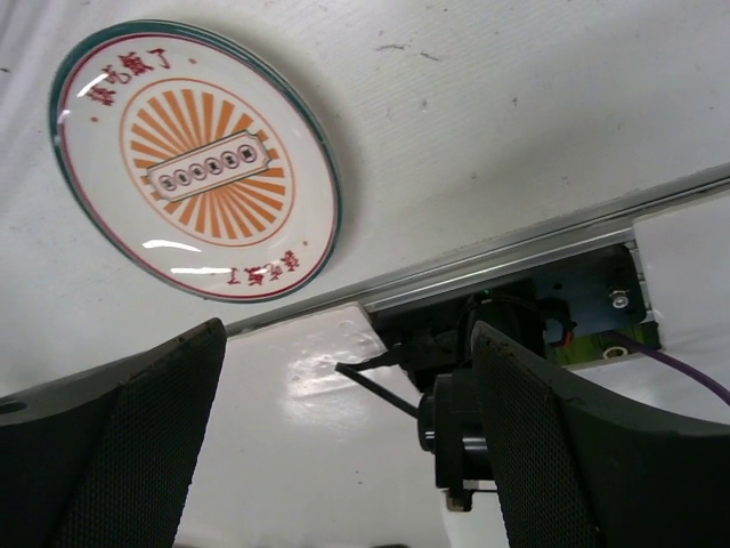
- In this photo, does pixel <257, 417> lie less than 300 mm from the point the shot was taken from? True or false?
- false
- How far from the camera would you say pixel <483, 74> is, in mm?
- Estimated at 246 mm.
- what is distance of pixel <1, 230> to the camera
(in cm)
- Pixel <1, 230> sits about 39.9 cm away.
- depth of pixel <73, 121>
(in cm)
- I'd estimate 28.8 cm.
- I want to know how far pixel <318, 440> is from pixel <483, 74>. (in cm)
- It comes to 42.3 cm.
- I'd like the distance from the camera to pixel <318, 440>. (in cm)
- Its depth is about 51.9 cm.
